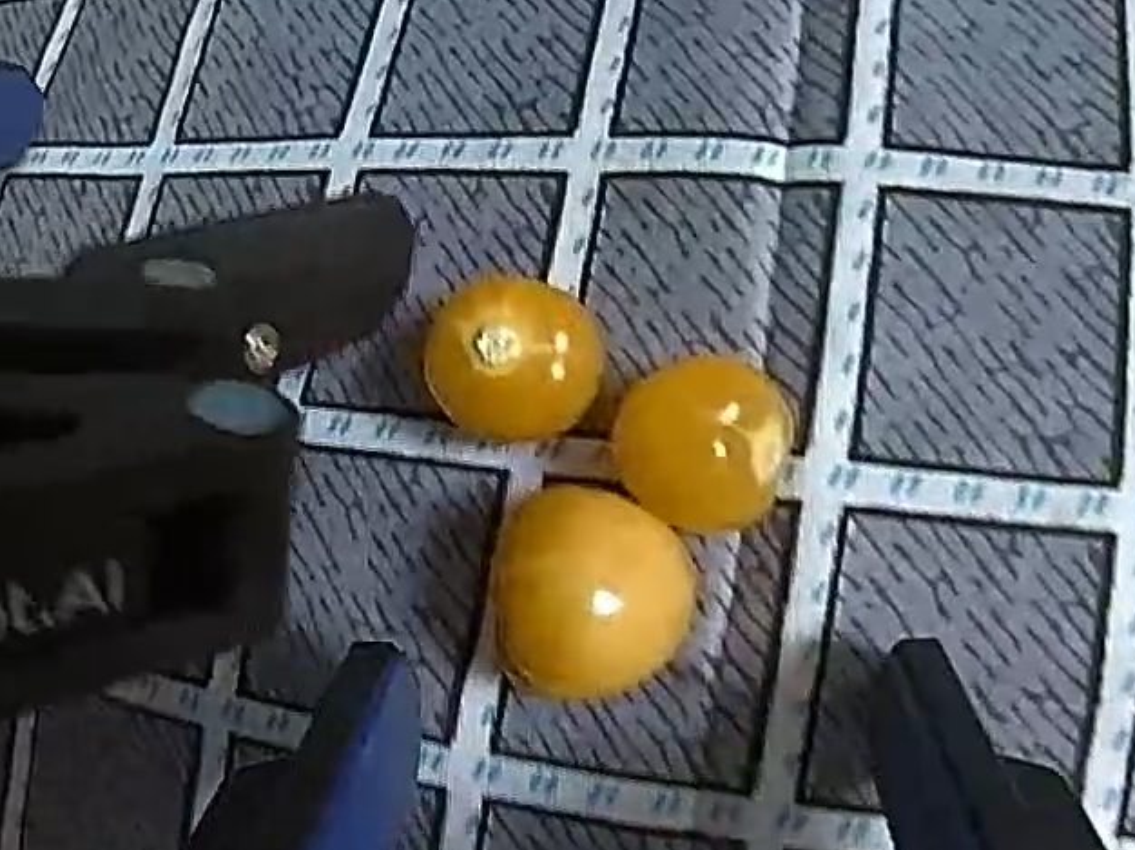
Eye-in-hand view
Could you tell me the width of the yellow tomato near (702, 432)? No need to be exact. Reply in plain English.
Answer:
The real-world width of the yellow tomato near (702, 432) is close to 21 millimeters.
Measure how far the orange-yellow fruit near (510, 350) and the yellow tomato near (702, 432) are from each other. No need to be exact. Reply in plain English.
Answer:
Straight-line distance, the orange-yellow fruit near (510, 350) to the yellow tomato near (702, 432): 25 millimeters.
Looking at the picture, what's the actual width of the orange-yellow fruit near (510, 350)? No need to be exact. Reply in plain English.
Answer:
The span of the orange-yellow fruit near (510, 350) from edge to edge is 22 millimeters.
